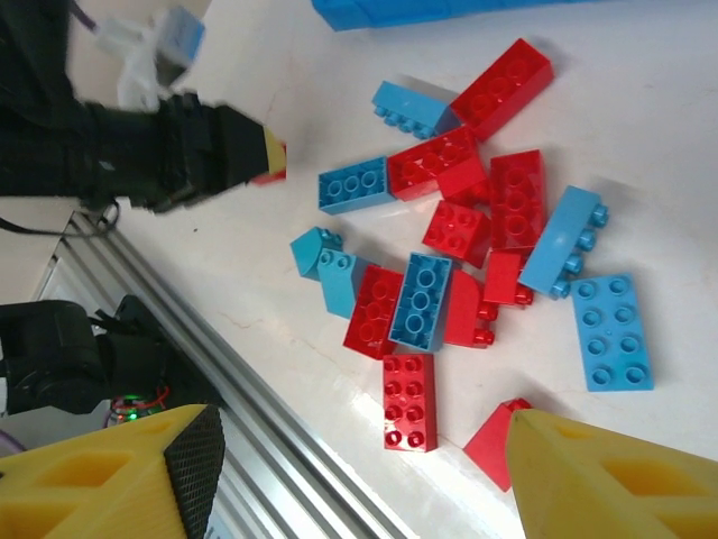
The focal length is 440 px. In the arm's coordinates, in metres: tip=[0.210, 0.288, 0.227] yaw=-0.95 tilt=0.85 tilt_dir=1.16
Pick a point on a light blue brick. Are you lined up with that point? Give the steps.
Light blue brick: pixel (342, 270)
Spot straight below the gripper: (536, 393)
Error right in the picture ≈ -0.120 m
Error up in the picture ≈ 0.085 m
Picture right, in the arm's axes = (cos(yaw), sin(yaw)) = (cos(-0.95), sin(-0.95)) = (0.582, -0.813)
Picture up, in the arm's axes = (-sin(yaw), cos(yaw)) = (0.813, 0.582)
Move = error right × picture right + error up × picture up = -0.120 × (0.582, -0.813) + 0.085 × (0.813, 0.582) = (-0.001, 0.147) m
Goal = tip + move = (0.210, 0.288) + (-0.001, 0.147) = (0.209, 0.435) m
Distance to move = √((-0.001)² + 0.147²) = 0.147 m
Lined up (within 0.02 m)? 0.147 ≥ 0.02, so no
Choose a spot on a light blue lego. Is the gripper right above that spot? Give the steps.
Light blue lego: pixel (569, 235)
Spot straight below the gripper: (536, 393)
Error right in the picture ≈ 0.030 m
Error up in the picture ≈ 0.089 m
Picture right, in the arm's axes = (cos(yaw), sin(yaw)) = (cos(-0.95), sin(-0.95)) = (0.582, -0.813)
Picture up, in the arm's axes = (-sin(yaw), cos(yaw)) = (0.813, 0.582)
Move = error right × picture right + error up × picture up = 0.030 × (0.582, -0.813) + 0.089 × (0.813, 0.582) = (0.090, 0.027) m
Goal = tip + move = (0.210, 0.288) + (0.090, 0.027) = (0.300, 0.315) m
Distance to move = √(0.090² + 0.027²) = 0.094 m
Lined up (within 0.02 m)? 0.094 ≥ 0.02, so no
